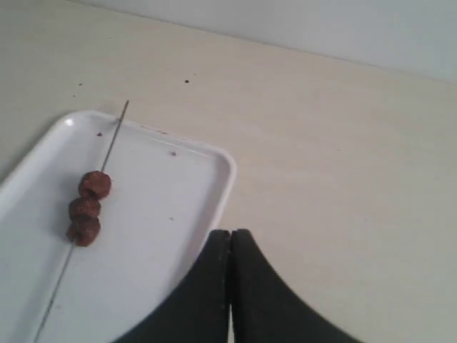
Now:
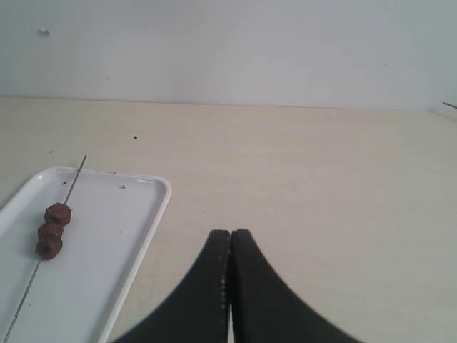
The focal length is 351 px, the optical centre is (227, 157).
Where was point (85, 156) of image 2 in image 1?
[126, 101]
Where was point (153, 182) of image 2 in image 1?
[212, 155]
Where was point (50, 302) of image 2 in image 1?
[85, 309]
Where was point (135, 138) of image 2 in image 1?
[186, 82]
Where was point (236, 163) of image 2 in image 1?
[314, 144]
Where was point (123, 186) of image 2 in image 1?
[174, 153]
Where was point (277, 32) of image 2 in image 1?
out of view
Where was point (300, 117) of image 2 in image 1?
[392, 89]
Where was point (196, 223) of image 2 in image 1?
[265, 223]
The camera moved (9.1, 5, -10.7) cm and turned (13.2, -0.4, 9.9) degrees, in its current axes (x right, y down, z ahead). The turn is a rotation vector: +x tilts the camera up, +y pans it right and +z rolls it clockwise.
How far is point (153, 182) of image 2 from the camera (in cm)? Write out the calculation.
Match in image 1: (212, 155)
Lens distortion: small
Corrected for the turn = (212, 155) rotated by (-13.2, 0.4, -9.9) degrees = (221, 239)
Disparity in x = 221 − 153 = 68 px
Pixels from centre = 221 − 227 = -6 px
Depth = (focal length × move right − pixels from centre × move ahead) / disparity = (351 × 9.1 − (-6) × (-10.7)) / 68 = (3194.1 − 64.2) / 68 = 3129.9 / 68 = 46.0 cm
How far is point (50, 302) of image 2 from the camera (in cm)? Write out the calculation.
Match in image 1: (85, 309)
Lens distortion: small
Corrected for the turn = (85, 309) rotated by (-13.2, 0.4, -9.9) degrees = (107, 444)
Disparity in y = 444 − 302 = 142 px
Pixels from centre = 444 − 157 = 287 px
Depth = (focal length × move down − pixels from centre × move ahead) / disparity = (351 × 5 − 287 × (-10.7)) / 142 = (1755 − (-3070.9)) / 142 = 4825.9 / 142 = 34.0 cm
